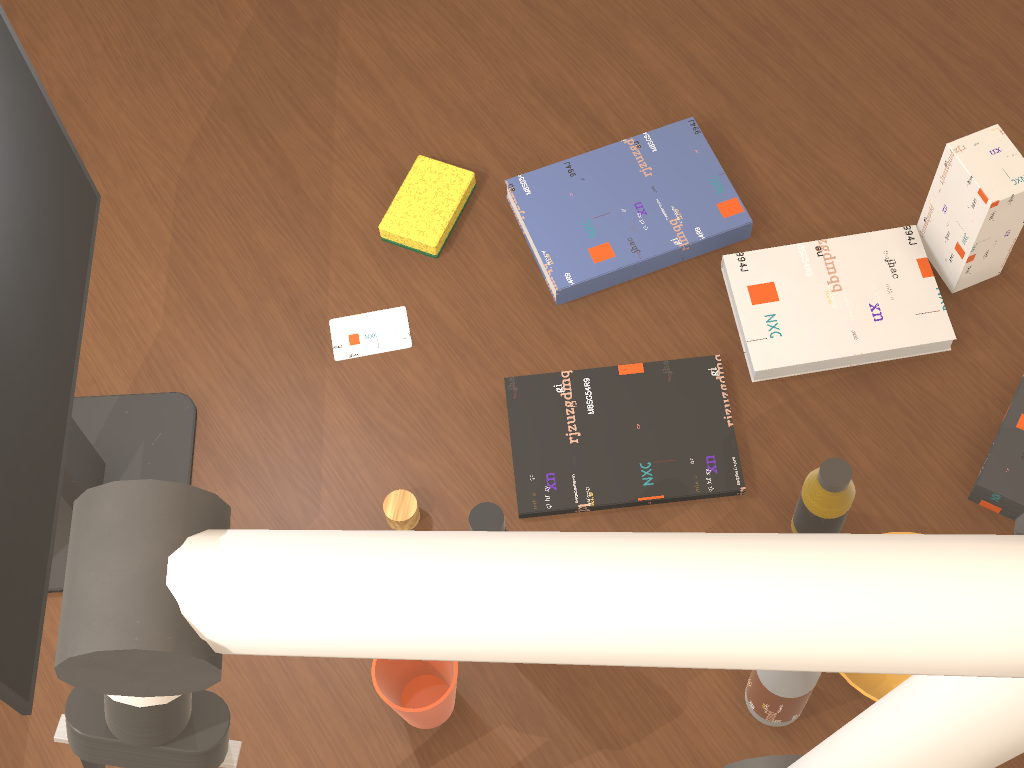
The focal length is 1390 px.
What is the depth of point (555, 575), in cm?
71.2
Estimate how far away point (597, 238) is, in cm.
153.6
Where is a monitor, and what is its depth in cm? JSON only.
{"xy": [46, 370], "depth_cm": 127.2}
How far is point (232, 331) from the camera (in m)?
1.538
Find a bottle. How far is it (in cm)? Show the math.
Location: (825, 499)
Endpoints: (801, 490), (850, 506)
Size in pixels = sqrt((850 - 801)^2 + (506 - 490)^2) = 52 px
Real size: about 4.8 cm
Depth = focal length * real size / size in pixels = 1390 * 4.8 / 52 = 128.3 cm
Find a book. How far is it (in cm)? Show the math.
Location: (622, 437)
Endpoints: (511, 448), (732, 424)
Size in pixels = sqrt((732 - 511)^2 + (448 - 424)^2) = 222 px
Real size: about 23.0 cm
Depth = focal length * real size / size in pixels = 1390 * 23.0 / 222 = 144.0 cm
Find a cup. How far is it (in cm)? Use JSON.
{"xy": [417, 689], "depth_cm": 133.3}
